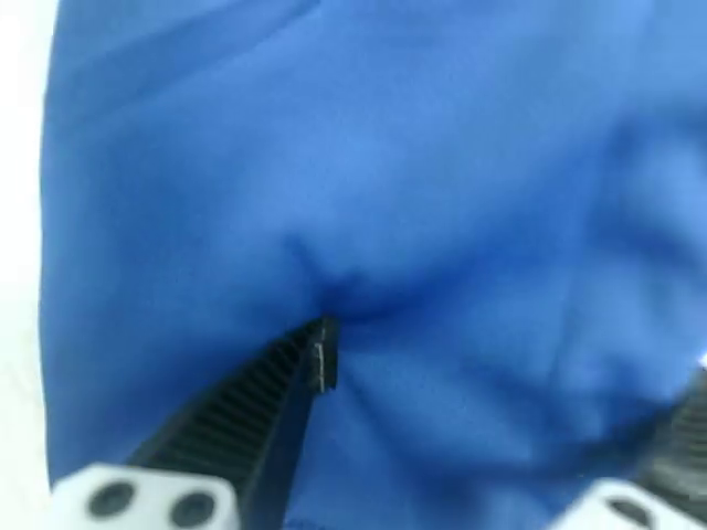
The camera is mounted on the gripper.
The distance from the camera to pixel (401, 315) is 0.138 meters.
Of pixel (21, 469) and pixel (262, 204), the one with the larger depth is pixel (21, 469).
The distance from the camera to pixel (305, 286) is 0.136 meters.
In this image, the depth of pixel (389, 321) is roughly 0.139 meters.
From the viewpoint of this photo, pixel (55, 368) is 0.138 meters away.
The range from the camera to pixel (233, 465) is 0.084 meters.
